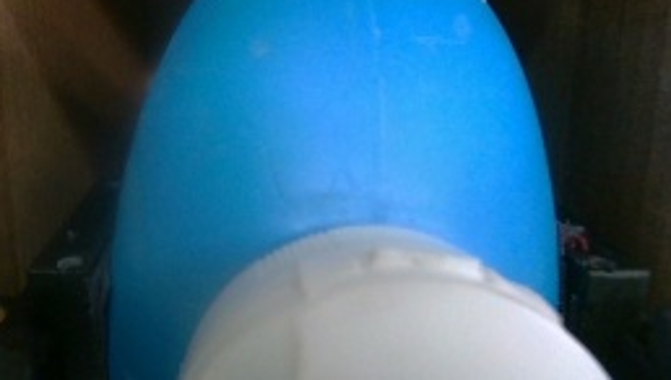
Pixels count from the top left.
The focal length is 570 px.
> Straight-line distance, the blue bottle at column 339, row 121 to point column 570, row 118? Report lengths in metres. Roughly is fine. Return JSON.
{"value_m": 0.04}
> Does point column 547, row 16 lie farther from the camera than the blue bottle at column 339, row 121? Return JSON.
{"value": true}
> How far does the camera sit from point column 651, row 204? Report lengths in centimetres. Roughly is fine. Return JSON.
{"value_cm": 8}
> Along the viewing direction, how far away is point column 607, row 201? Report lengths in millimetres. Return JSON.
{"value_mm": 83}
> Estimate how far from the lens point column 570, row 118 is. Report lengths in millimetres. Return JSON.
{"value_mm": 88}
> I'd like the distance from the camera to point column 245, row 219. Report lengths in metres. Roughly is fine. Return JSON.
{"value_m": 0.07}
